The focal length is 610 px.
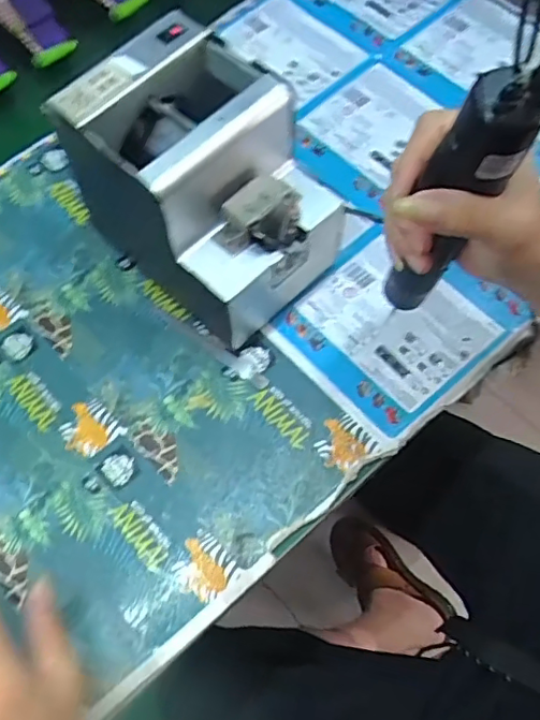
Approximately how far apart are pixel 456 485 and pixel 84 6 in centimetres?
64.5

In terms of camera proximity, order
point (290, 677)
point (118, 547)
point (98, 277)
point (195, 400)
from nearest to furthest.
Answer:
1. point (118, 547)
2. point (195, 400)
3. point (98, 277)
4. point (290, 677)

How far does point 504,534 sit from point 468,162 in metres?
0.39

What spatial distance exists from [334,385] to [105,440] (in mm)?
187

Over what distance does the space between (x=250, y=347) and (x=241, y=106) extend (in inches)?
7.01

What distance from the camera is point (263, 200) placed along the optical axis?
44.6 cm

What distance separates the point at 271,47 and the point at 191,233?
1.053ft

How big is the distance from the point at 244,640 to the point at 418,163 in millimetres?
534

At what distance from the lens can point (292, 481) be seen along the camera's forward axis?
45.9cm

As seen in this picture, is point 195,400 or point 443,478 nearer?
point 195,400

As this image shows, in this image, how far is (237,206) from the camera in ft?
1.47

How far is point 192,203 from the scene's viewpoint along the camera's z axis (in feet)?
1.49

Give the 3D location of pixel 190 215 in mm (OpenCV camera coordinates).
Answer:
(-58, -105, 455)

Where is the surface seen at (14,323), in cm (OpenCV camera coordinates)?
(-22.2, -3.1, 52.3)

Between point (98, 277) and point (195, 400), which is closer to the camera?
point (195, 400)

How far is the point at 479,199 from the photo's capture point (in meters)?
0.33

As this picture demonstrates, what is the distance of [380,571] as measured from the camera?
104.2 centimetres

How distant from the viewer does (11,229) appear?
1.878 ft

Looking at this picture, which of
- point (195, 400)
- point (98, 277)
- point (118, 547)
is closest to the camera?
point (118, 547)

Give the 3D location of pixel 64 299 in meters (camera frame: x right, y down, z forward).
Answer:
(-0.180, -0.052, 0.533)

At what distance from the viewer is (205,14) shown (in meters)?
0.81

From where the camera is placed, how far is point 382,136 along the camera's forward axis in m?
0.60
